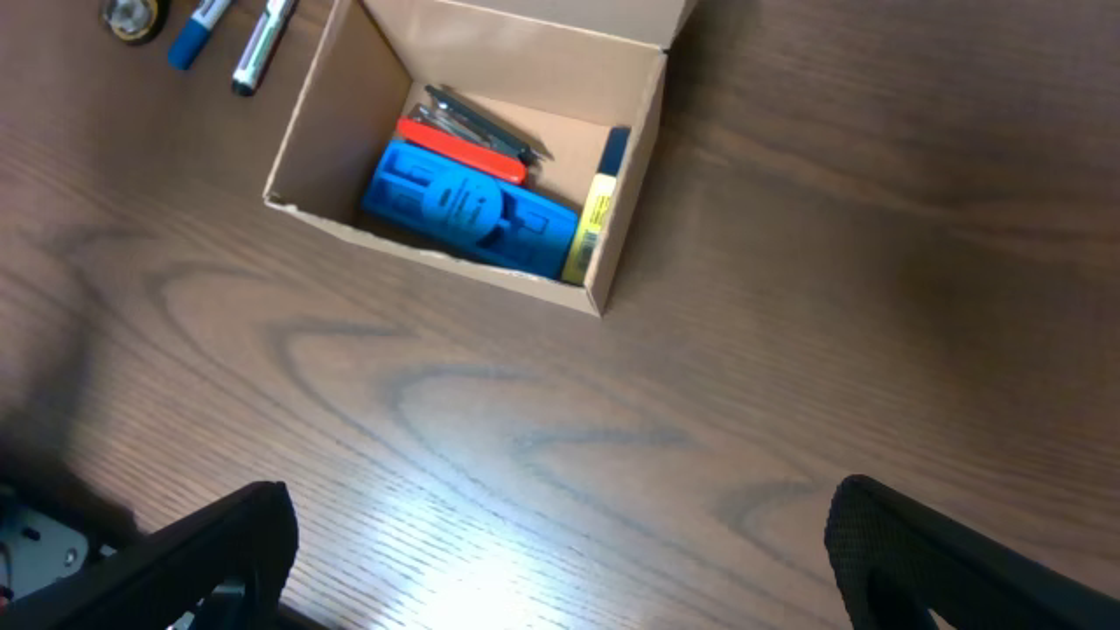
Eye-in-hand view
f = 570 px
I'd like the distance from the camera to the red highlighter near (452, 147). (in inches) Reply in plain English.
The red highlighter near (452, 147) is at a depth of 15.1 in.
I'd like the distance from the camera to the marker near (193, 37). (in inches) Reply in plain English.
The marker near (193, 37) is at a depth of 17.3 in.
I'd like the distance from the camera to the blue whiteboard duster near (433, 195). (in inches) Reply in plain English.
The blue whiteboard duster near (433, 195) is at a depth of 14.8 in.
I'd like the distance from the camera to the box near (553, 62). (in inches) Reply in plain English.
The box near (553, 62) is at a depth of 13.3 in.
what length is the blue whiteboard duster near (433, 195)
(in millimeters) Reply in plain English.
A ruler laid along the blue whiteboard duster near (433, 195) would read about 143 mm.
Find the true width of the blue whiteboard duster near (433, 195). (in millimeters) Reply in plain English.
Width-wise, the blue whiteboard duster near (433, 195) comes in at 51 mm.
